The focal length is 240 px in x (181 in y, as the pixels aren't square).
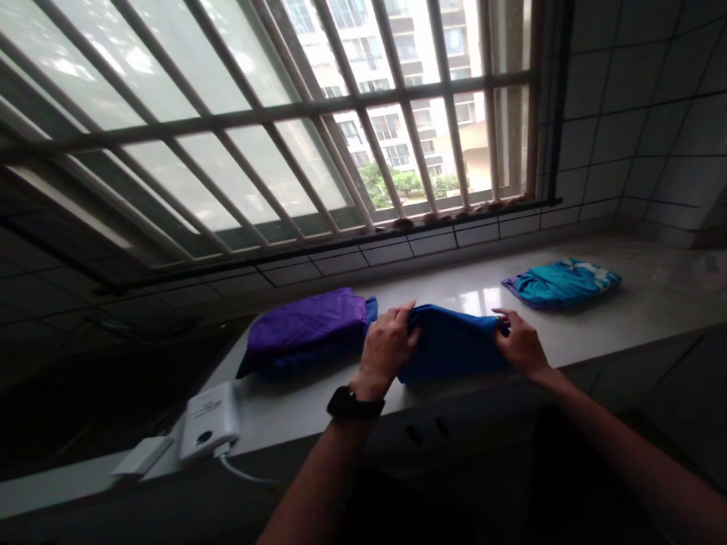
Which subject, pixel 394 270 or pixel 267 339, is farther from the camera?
pixel 394 270

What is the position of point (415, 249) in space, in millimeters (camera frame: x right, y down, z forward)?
(163, -100, 761)

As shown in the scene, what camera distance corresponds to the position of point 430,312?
36.4cm

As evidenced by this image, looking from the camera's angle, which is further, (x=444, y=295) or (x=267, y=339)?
(x=444, y=295)

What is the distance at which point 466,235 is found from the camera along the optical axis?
2.353ft

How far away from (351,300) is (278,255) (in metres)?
0.35

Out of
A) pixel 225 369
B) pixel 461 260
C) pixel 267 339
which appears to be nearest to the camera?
pixel 267 339

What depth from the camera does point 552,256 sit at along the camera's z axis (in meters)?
0.60

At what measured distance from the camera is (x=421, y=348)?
37.0 cm

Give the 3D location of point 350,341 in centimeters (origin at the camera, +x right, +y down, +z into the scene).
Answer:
(-2.3, 18.0, 49.5)

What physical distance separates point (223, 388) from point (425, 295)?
51.3 centimetres

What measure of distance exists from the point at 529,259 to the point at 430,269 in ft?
1.03

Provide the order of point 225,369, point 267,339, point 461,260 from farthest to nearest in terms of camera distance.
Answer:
point 461,260 → point 225,369 → point 267,339

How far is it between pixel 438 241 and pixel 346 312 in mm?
411

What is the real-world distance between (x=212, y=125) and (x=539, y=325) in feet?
2.81

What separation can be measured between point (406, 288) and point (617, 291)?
0.57 metres

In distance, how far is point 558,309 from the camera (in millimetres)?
427

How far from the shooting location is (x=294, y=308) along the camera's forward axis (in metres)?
0.60

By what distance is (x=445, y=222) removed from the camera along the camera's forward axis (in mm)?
695

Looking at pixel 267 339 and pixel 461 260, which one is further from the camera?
pixel 461 260

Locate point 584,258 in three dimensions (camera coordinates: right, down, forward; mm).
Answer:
(637, -60, 547)

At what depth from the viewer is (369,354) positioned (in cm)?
33.4

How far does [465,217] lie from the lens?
682 mm
